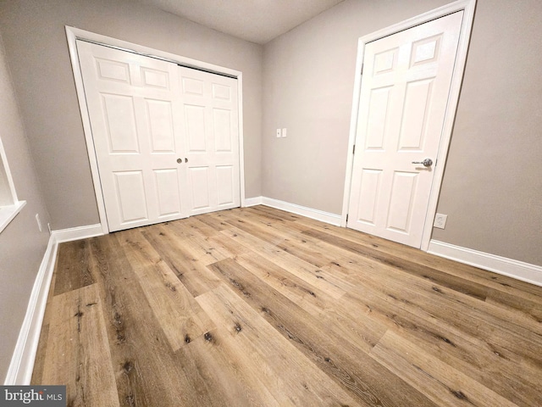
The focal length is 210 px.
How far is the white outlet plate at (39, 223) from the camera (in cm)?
177.4
